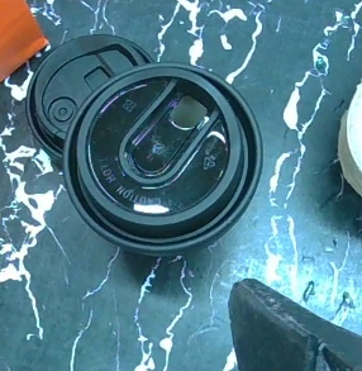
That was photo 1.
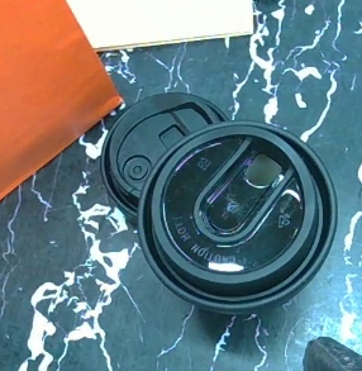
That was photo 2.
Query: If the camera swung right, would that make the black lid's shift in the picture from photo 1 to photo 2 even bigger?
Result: No
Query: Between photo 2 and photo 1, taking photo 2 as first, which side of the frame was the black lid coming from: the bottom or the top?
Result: The bottom
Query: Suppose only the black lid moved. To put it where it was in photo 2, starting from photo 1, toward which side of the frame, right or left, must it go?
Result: Right
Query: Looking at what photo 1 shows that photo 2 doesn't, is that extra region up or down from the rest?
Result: Down
